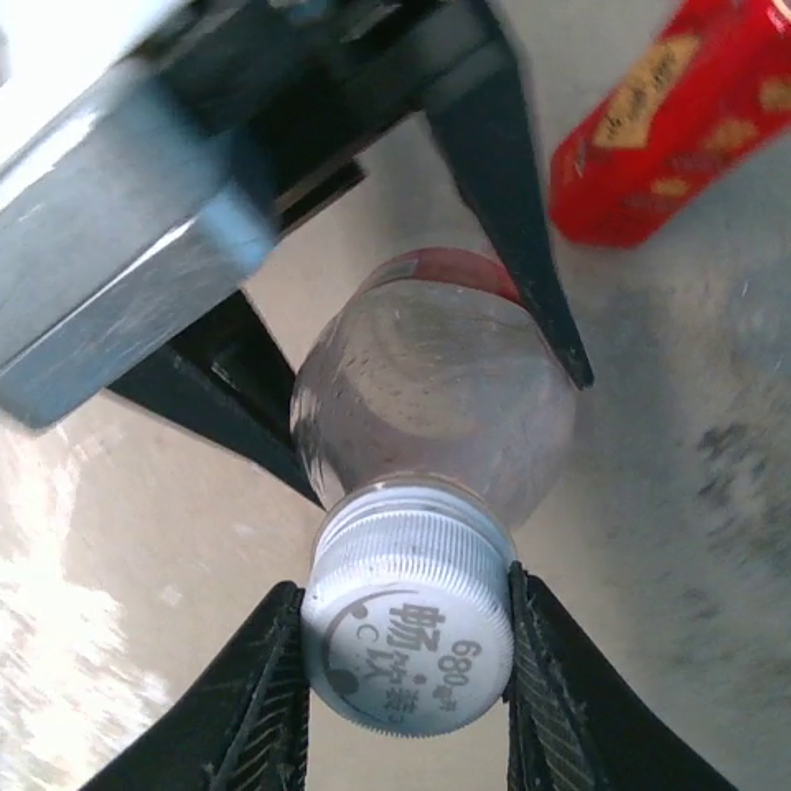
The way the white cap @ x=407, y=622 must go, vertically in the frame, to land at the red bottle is up.
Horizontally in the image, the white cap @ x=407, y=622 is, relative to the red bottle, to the left.
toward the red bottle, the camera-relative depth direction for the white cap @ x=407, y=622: farther
